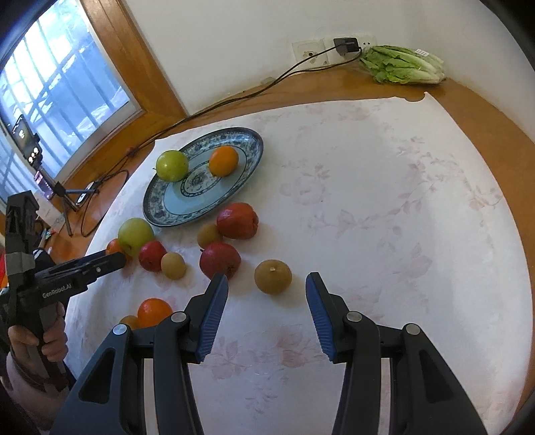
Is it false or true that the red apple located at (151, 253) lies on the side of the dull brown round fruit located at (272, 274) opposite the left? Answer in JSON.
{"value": "false"}
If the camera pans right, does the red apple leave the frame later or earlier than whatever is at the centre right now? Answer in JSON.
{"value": "earlier"}
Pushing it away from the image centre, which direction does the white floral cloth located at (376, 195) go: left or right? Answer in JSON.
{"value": "right"}
